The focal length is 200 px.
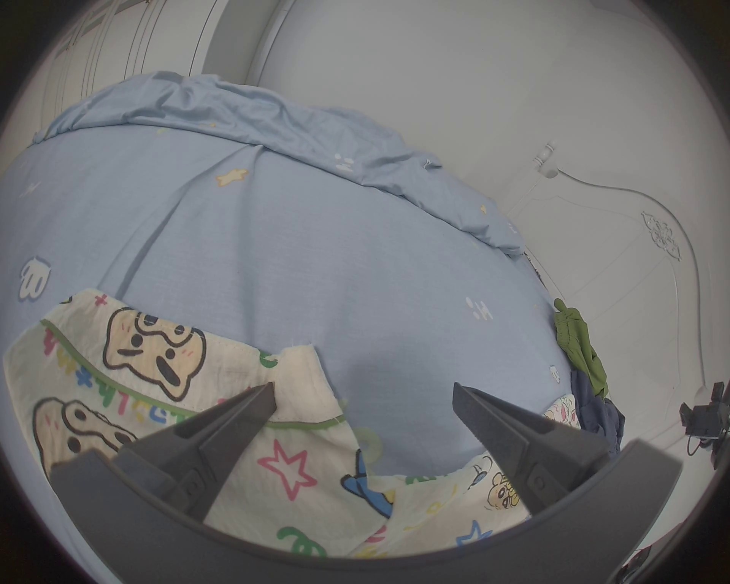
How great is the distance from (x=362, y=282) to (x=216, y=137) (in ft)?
0.993

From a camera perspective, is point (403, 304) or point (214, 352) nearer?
point (214, 352)

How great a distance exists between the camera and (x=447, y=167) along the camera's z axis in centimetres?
122.8

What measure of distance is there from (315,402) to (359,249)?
129mm

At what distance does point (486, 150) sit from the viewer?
108.5 cm

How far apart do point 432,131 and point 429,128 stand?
0.028 metres

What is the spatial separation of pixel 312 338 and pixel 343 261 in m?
0.071

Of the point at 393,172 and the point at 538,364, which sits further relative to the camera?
the point at 393,172

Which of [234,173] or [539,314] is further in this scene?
[539,314]

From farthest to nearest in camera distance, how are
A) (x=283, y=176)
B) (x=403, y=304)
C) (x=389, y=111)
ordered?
(x=389, y=111) > (x=283, y=176) > (x=403, y=304)

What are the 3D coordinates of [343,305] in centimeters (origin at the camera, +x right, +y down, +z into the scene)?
(-1.3, 0.9, 12.7)

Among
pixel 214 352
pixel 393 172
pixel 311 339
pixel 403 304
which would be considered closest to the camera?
pixel 214 352

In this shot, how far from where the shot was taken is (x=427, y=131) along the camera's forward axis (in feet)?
3.344

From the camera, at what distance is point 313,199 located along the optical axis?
191 mm

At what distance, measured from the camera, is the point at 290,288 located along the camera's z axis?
0.116m

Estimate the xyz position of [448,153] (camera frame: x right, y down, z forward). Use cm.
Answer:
(59.4, -97.0, 114.2)

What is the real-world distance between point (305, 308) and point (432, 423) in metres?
0.104

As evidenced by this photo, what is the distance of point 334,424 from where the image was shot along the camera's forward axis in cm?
7.4

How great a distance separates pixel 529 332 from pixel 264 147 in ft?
1.657

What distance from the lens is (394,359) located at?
0.395ft

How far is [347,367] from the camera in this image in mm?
103

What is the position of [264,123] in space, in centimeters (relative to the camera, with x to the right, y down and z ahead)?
(-15.0, -25.5, 22.2)

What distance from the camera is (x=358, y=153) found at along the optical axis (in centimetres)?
27.8
